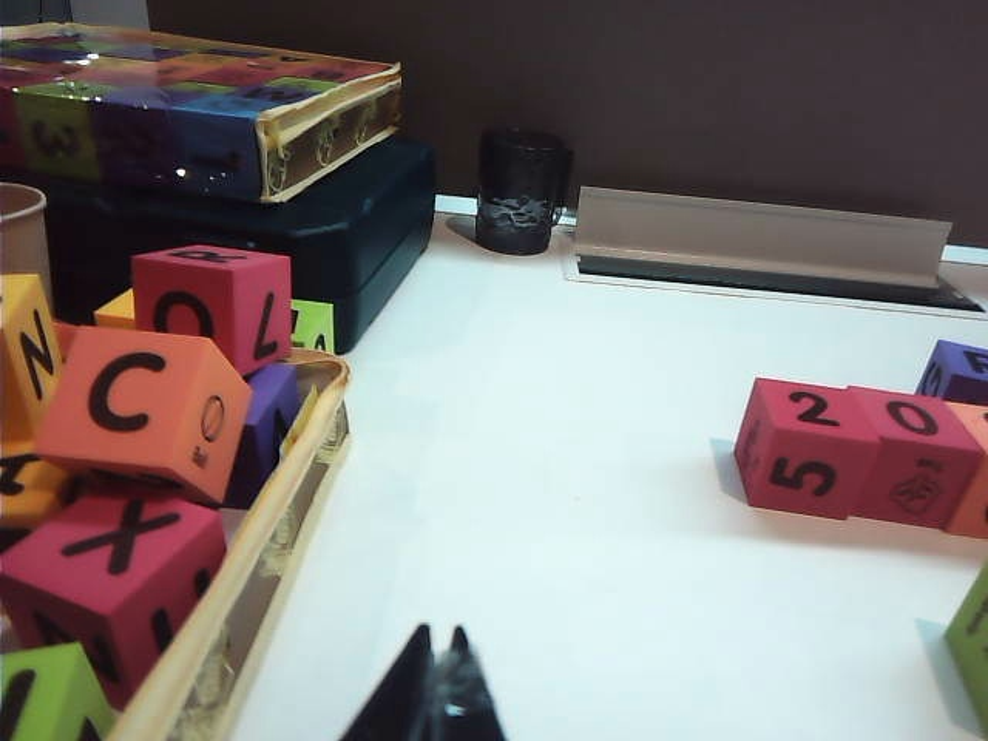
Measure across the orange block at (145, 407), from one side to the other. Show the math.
Actual size ≈ 5.4 cm
Edge pixels: (128, 478), (164, 334)
Size in pixels = sqrt((164 - 128)^2 + (478 - 334)^2) = 148 px
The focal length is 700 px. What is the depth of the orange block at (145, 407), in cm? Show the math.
Depth = focal length * actual size / size in pixels = 700 * 5.4 / 148 = 25.5 cm
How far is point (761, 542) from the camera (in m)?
0.34
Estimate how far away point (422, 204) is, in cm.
59.6
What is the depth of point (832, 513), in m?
0.36
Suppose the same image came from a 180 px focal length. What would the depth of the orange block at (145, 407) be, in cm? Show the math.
Depth = focal length * actual size / size in pixels = 180 * 5.4 / 148 = 6.6 cm
